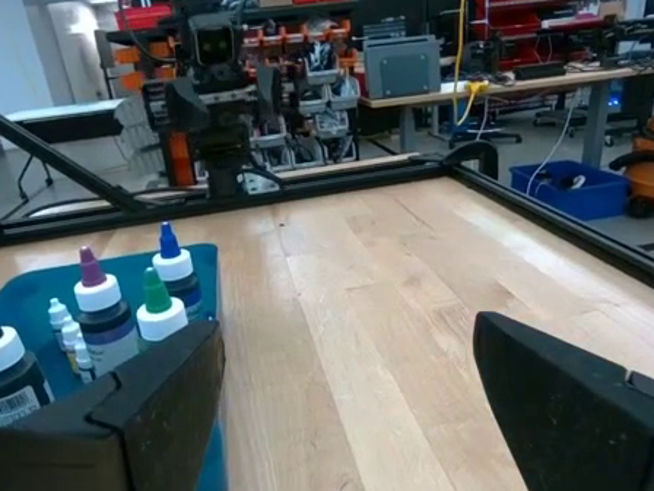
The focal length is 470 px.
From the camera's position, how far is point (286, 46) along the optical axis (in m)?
2.10

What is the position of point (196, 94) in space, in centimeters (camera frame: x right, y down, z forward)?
(-14.3, -16.5, 50.4)

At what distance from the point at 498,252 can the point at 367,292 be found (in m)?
0.16

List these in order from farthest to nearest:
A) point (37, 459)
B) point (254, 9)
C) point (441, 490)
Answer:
point (254, 9) → point (441, 490) → point (37, 459)

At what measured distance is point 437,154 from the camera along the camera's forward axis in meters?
0.82

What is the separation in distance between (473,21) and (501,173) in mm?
1293

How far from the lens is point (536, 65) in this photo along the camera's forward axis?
2.61 meters

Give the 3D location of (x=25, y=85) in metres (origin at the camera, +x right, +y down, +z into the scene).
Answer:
(-2.687, -1.424, 4.018)

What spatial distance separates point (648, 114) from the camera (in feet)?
12.01

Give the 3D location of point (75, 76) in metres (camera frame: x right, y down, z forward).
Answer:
(-2.304, -1.541, 4.150)

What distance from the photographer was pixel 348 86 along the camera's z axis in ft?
7.39

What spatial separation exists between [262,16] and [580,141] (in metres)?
2.87

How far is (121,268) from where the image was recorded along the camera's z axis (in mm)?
431

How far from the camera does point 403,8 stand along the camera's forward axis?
160.60 inches

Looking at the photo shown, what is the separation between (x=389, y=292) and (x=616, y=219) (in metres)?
2.65

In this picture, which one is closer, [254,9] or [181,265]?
[181,265]

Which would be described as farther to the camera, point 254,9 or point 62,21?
point 62,21

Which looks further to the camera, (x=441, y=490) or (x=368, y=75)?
(x=368, y=75)

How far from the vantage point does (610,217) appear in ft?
8.69

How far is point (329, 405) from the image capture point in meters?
0.32

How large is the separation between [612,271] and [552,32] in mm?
3926

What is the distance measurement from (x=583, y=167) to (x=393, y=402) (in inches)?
114.31

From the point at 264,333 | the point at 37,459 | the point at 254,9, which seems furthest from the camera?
the point at 254,9
